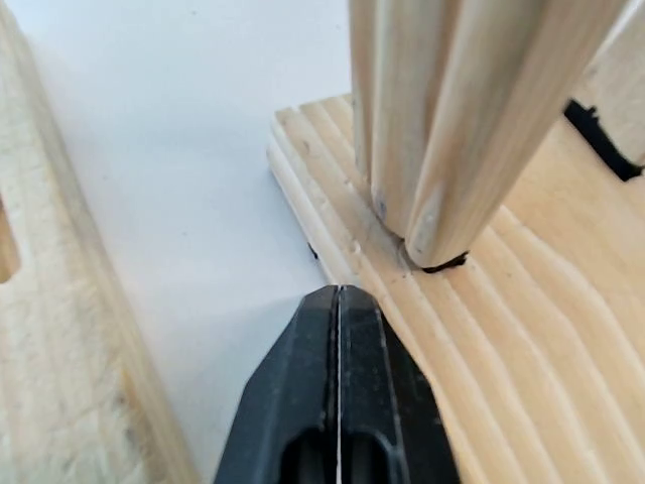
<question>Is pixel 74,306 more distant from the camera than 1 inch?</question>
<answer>yes</answer>
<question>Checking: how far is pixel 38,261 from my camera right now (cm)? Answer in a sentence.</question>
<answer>Pixel 38,261 appears at a camera distance of 8.7 centimetres.</answer>
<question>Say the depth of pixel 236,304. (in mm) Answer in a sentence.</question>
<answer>The distance from the camera to pixel 236,304 is 109 millimetres.</answer>
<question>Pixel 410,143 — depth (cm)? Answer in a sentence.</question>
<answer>Measured from the camera, pixel 410,143 is 6.8 centimetres away.</answer>
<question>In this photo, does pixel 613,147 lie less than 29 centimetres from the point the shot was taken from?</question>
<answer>yes</answer>
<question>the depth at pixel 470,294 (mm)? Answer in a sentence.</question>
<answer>Pixel 470,294 appears at a camera distance of 99 millimetres.</answer>
